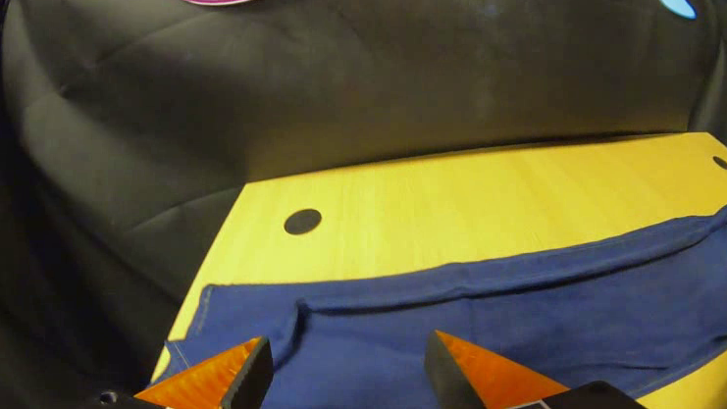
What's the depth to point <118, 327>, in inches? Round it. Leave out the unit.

19

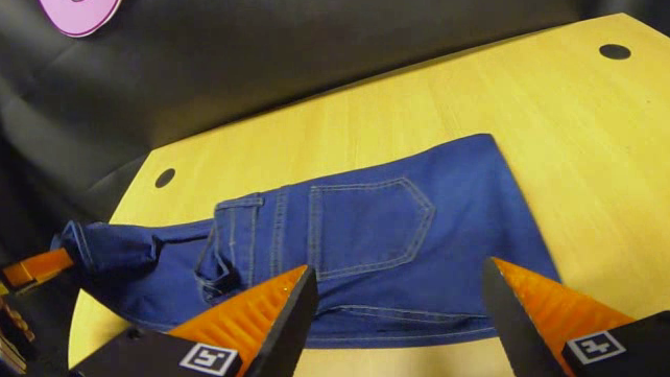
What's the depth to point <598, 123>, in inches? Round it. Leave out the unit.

12

